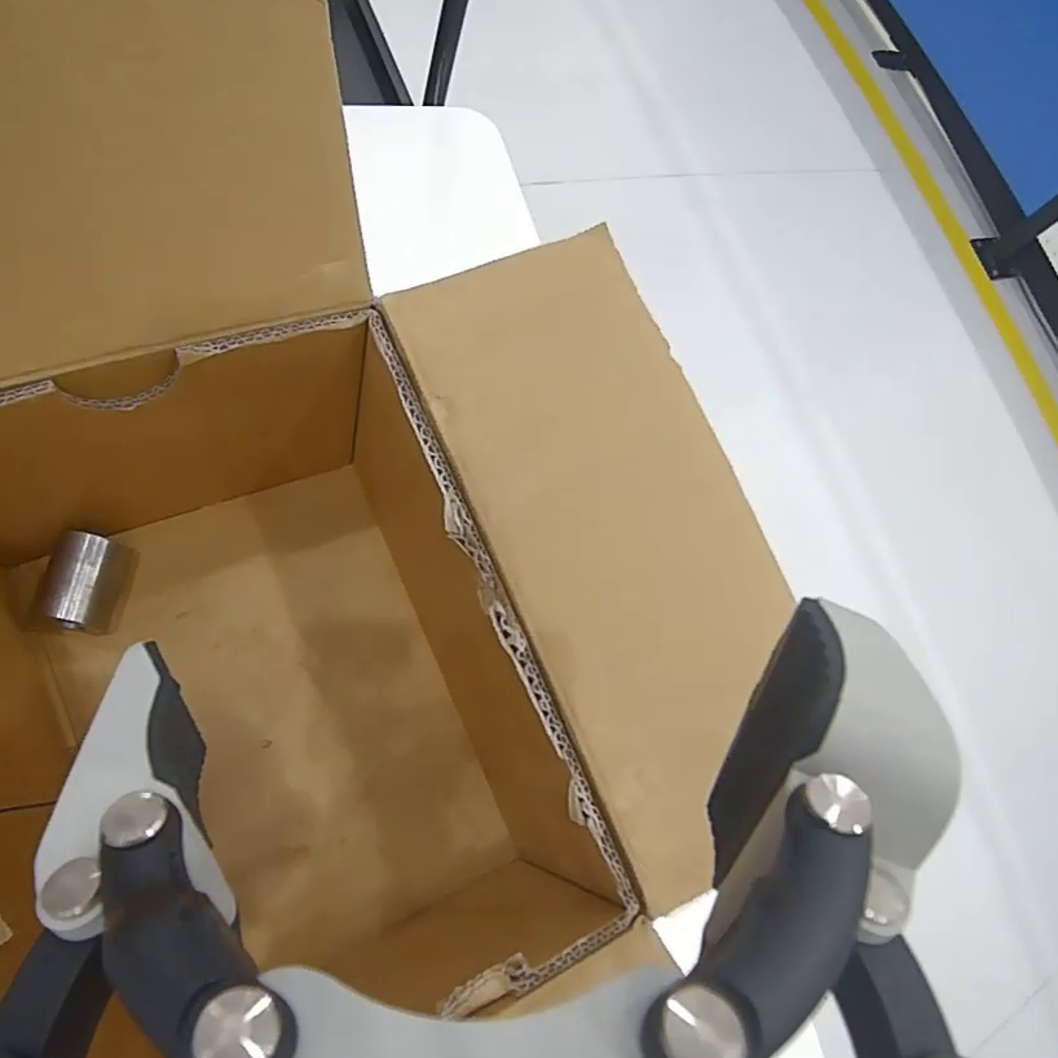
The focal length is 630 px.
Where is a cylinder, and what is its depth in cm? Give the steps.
Location: (80, 581)
Endpoints: (67, 630), (101, 536)
Size in pixels = sqrt((101 - 67)^2 + (630 - 536)^2) = 100 px
Actual size ≈ 5.5 cm
Distance from the camera = focal length * actual size / size in pixels = 630 * 5.5 / 100 = 34.6 cm
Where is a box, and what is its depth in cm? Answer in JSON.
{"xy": [26, 183], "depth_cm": 20.7}
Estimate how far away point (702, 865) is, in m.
0.258
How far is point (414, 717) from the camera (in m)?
0.400
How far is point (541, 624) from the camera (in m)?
0.271
